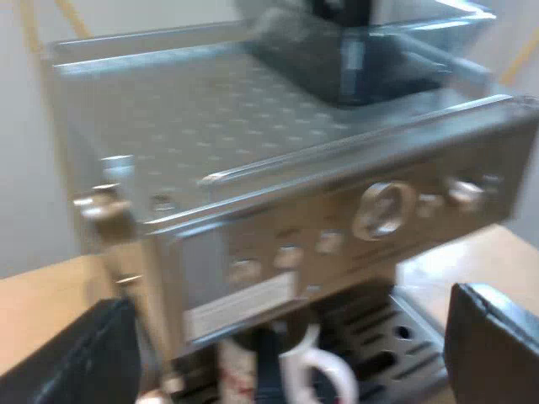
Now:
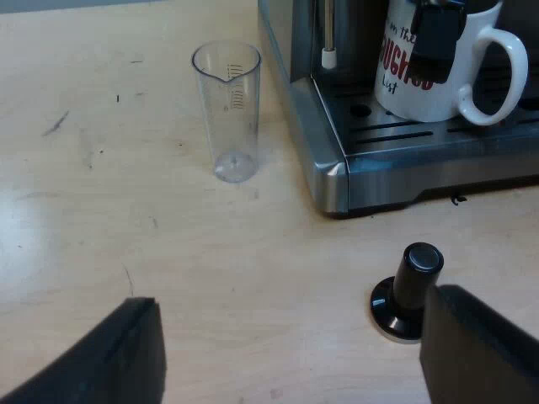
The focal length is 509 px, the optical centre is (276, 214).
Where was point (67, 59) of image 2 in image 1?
out of view
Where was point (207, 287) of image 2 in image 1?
out of view
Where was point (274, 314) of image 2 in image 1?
out of view
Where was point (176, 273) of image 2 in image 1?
out of view
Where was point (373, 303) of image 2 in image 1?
out of view
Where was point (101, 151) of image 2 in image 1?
out of view
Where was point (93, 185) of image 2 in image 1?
out of view
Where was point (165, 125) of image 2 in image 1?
out of view
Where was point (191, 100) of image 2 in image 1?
out of view
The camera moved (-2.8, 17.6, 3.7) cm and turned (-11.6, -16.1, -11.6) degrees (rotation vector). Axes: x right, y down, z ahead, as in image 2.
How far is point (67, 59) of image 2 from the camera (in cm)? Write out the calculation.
Match in image 1: out of view, so can't triangulate
Estimated depth ≈ 57.1 cm
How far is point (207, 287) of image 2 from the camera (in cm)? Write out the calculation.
Match in image 1: out of view, so can't triangulate
Estimated depth ≈ 38.1 cm
